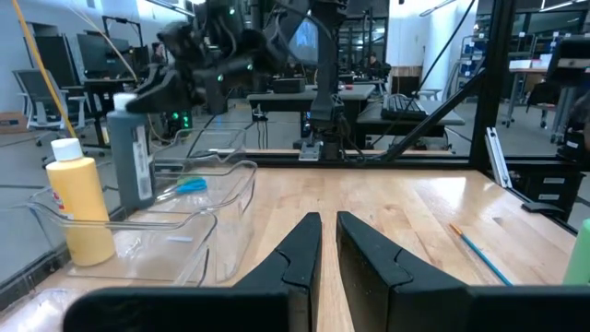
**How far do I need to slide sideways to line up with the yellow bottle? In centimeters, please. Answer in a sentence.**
For the fingers to line up with the yellow bottle, the hand should shift 28.1 cm to the left.

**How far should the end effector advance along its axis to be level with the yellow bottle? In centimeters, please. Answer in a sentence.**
In the pointing direction, the distance still to close between the jaws and the yellow bottle is 23.4 cm.

